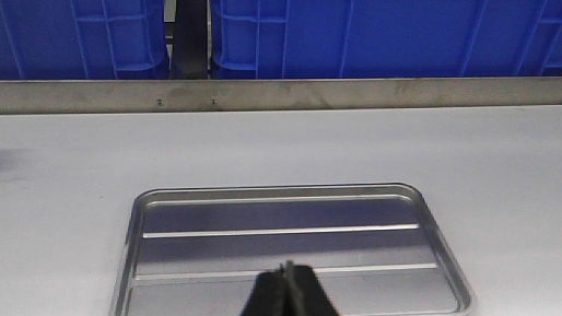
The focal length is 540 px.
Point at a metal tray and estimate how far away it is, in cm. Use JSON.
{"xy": [198, 246], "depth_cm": 40.3}
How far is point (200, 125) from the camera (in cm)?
56.4
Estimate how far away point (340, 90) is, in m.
0.596
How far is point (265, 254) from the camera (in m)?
0.399
